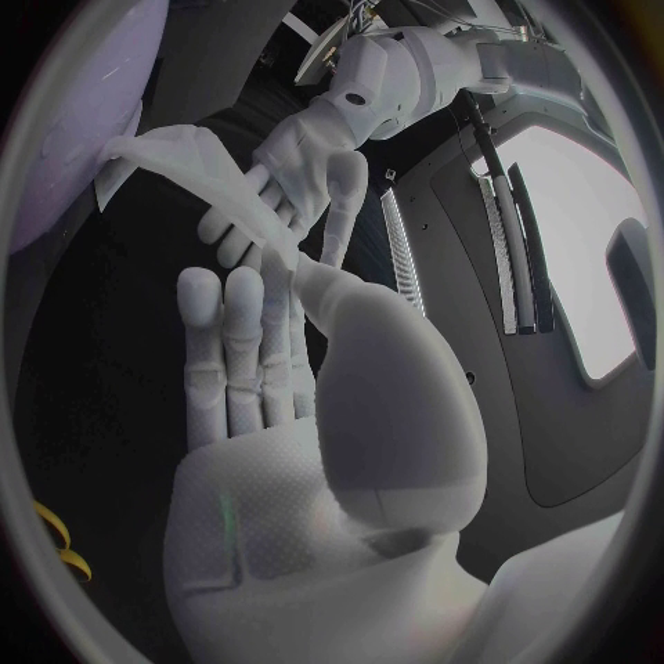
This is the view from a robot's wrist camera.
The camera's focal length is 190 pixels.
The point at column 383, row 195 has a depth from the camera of 2.50 m.
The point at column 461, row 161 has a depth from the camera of 1.43 m.
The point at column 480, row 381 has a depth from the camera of 0.99 m.
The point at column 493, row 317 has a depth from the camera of 1.00 m.
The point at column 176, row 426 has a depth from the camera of 0.38 m.
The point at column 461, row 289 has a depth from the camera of 1.26 m.
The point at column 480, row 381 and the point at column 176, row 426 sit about 1.56 m from each other.
